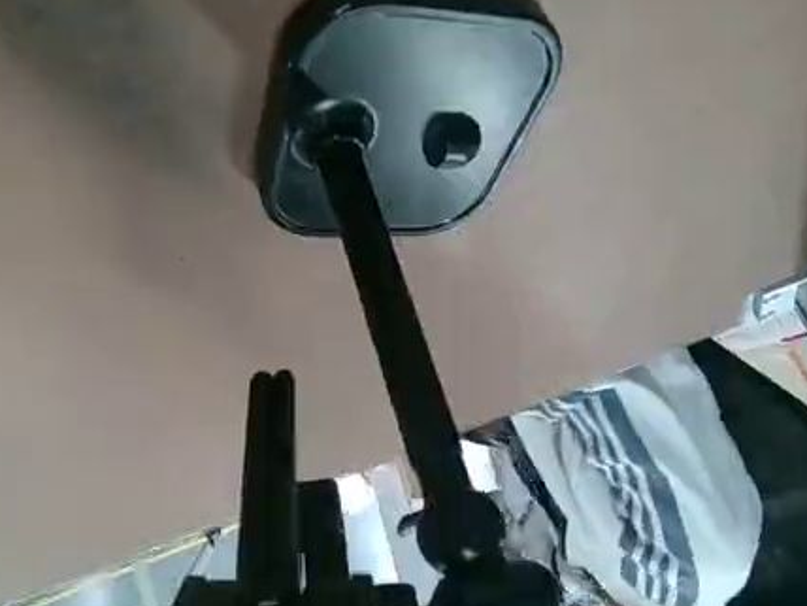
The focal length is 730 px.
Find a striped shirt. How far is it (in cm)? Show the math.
Position in the image: (634, 455)
Opposite edges: (563, 546), (746, 474)
Size in pixels = √((746 - 563)² + (546 - 474)²) = 197 px
Real size ≈ 22.3 cm
Depth = focal length · real size / size in pixels = 730 · 22.3 / 197 = 82.6 cm
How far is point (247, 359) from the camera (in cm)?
48.8
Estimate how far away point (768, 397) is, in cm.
89.2
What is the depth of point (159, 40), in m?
0.27
